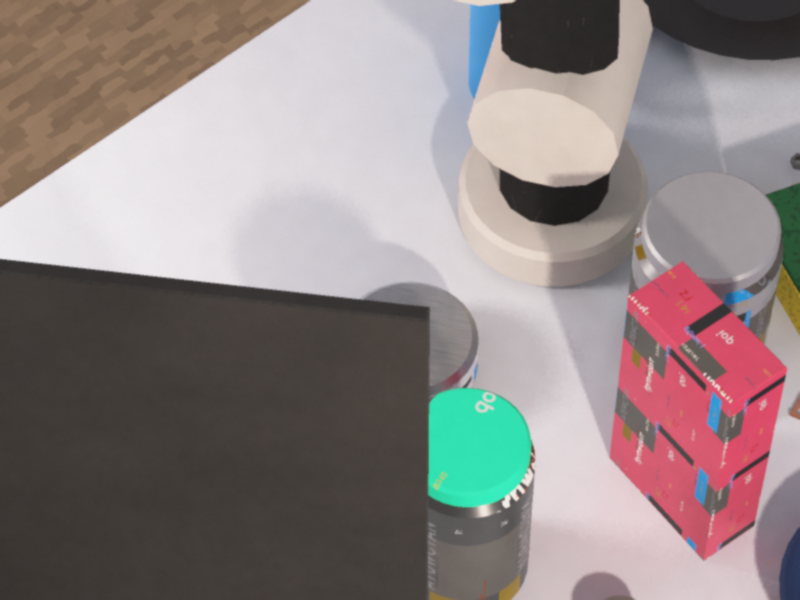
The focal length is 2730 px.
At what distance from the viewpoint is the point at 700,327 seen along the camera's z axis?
148.9 cm

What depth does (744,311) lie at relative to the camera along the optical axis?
159.6cm

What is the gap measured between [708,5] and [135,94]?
1.01 m

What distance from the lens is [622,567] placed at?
5.268ft

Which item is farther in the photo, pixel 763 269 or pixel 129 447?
pixel 763 269

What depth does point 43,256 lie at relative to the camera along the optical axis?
1.73m

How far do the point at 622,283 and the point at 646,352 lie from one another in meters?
0.20

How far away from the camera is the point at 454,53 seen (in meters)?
1.82

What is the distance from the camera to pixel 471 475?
147.6 centimetres

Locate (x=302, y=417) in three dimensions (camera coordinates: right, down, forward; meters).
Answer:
(-0.045, 0.054, 1.246)

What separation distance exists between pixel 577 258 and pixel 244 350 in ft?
1.70

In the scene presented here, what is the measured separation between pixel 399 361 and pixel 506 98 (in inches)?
16.45

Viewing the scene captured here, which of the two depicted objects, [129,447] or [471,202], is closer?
[129,447]

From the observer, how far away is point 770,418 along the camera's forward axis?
1.51 meters

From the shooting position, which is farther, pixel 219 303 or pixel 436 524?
pixel 436 524

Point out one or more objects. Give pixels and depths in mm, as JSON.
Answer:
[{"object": "jar", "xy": [478, 496], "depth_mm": 1471}]

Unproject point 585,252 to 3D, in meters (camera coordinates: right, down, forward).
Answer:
(0.115, -0.029, 1.691)

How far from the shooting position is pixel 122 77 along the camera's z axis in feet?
9.02
